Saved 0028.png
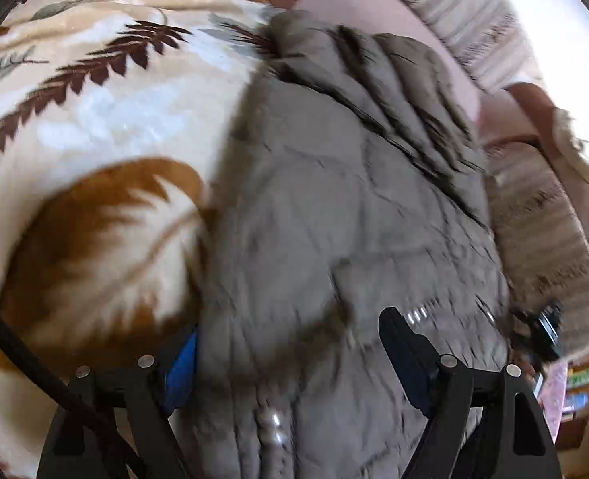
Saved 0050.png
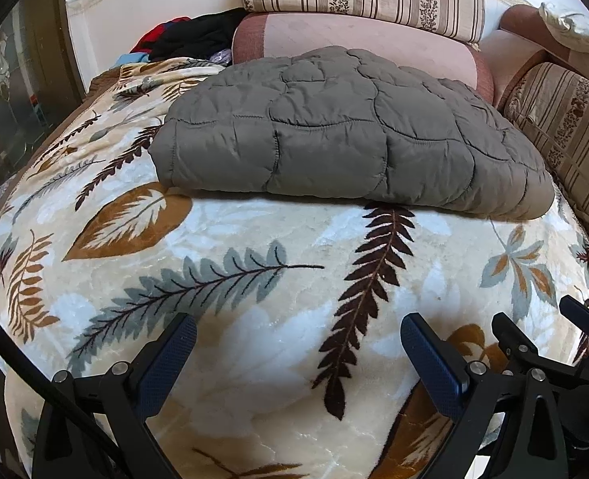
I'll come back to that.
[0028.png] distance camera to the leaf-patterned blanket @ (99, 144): 103 mm
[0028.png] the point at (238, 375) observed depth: 92 mm
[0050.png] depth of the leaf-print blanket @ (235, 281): 196 mm
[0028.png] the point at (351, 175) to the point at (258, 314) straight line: 123 mm
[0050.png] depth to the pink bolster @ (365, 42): 480 mm
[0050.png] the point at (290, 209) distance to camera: 249 mm
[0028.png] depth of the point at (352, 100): 203 mm
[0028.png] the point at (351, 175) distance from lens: 178 mm
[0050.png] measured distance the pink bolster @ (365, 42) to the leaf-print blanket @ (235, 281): 664 mm
